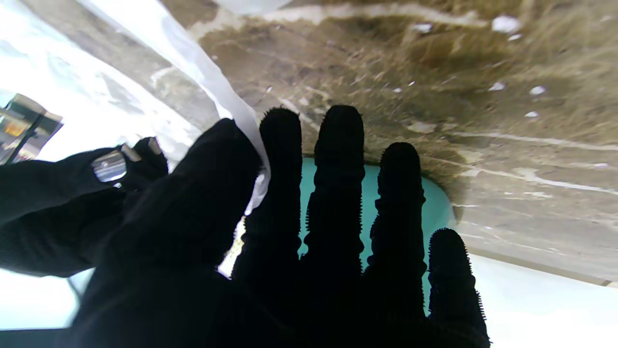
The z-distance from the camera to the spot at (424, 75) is 10.8 cm.
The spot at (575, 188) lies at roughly 14.9 cm from the camera.
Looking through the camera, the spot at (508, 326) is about 39.3 cm away.
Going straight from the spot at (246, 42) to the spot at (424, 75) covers 8.2 cm.
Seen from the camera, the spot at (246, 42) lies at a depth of 12.4 cm.
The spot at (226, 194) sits 7.0 cm from the camera.
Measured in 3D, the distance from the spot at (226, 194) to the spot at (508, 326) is 50.4 cm.
